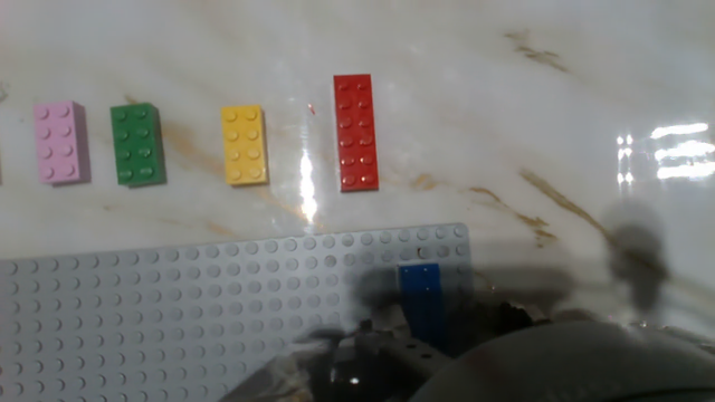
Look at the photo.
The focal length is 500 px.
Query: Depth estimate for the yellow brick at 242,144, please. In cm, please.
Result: Somewhere near 20.8cm.
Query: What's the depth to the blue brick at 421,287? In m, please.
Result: Its depth is about 0.207m.
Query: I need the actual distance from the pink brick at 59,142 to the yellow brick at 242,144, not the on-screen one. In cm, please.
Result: approx 7.2cm
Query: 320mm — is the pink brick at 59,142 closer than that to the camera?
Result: yes
